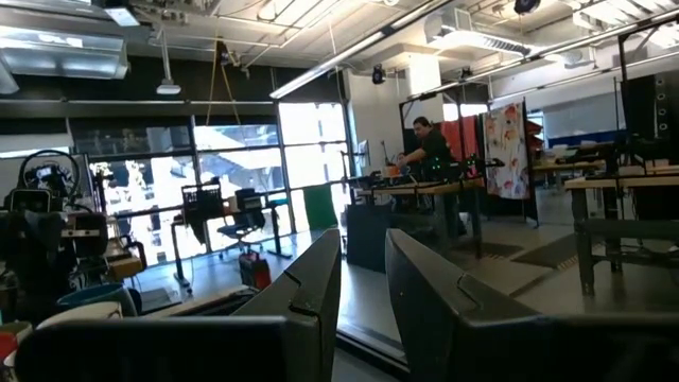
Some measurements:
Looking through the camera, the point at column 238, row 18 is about 359 cm away.
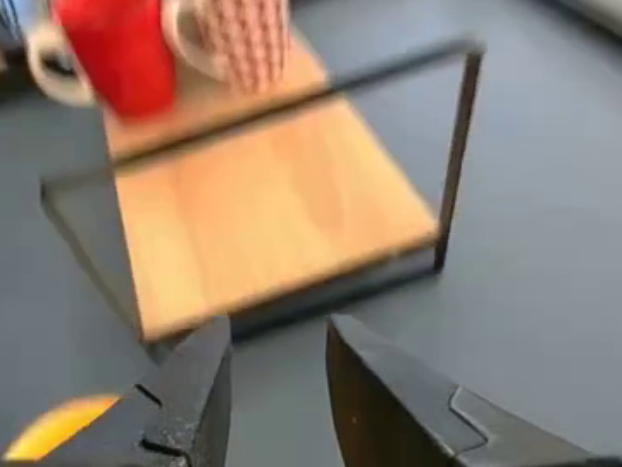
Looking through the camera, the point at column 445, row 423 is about 7 cm away.
